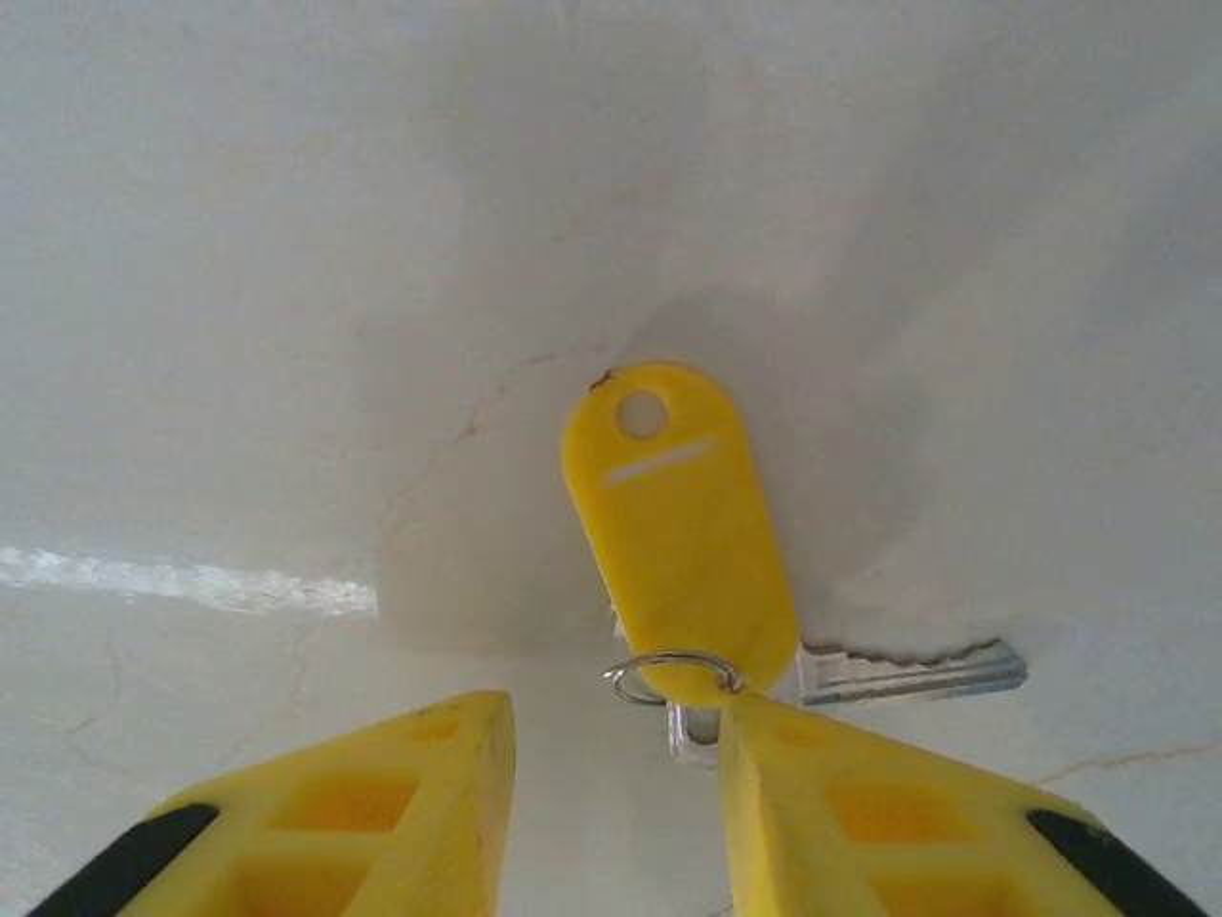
How far off is the bench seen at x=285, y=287 from the key seen at x=915, y=671?
9.8 cm
Does the key or the bench sit farther from the camera?
the key
What gripper opening do I need for the yellow tag?
2.2 cm
What's the depth to the yellow tag?
9.2 cm
